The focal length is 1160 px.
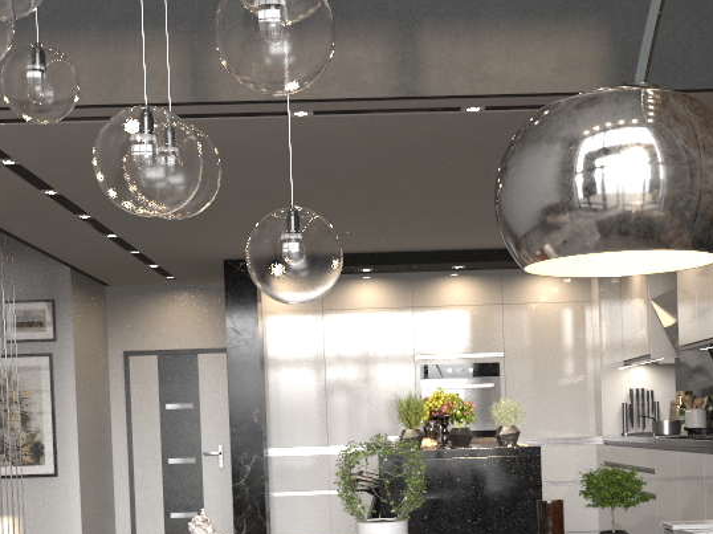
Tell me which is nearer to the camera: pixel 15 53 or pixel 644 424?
pixel 15 53

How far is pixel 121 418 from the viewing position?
10.6m

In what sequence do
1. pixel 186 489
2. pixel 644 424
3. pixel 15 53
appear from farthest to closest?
pixel 186 489
pixel 644 424
pixel 15 53

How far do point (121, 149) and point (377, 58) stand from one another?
2558 mm

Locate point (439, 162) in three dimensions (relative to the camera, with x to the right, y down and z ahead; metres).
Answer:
(0.43, -0.53, 6.15)

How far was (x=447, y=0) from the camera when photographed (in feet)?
16.4

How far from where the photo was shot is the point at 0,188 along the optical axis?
257 inches

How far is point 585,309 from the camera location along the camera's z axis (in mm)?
9551

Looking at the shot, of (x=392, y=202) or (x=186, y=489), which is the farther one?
(x=186, y=489)

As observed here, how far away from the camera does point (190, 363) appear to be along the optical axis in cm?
1060

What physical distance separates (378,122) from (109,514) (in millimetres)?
6095

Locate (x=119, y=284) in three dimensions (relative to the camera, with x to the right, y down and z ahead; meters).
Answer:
(-2.12, 0.17, 10.64)

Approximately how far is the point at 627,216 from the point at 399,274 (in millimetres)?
8259

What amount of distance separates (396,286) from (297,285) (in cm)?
679

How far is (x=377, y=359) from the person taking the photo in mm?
9530

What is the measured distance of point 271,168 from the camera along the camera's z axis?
244 inches

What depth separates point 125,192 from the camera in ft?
8.45

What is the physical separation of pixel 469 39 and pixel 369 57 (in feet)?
1.39

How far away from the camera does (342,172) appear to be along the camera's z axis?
6.34 meters

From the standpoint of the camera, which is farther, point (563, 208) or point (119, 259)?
point (119, 259)

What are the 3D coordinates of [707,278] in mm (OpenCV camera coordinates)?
(2079, 68, 6855)

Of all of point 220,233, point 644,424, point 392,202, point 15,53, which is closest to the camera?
point 15,53

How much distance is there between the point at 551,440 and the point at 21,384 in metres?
4.31
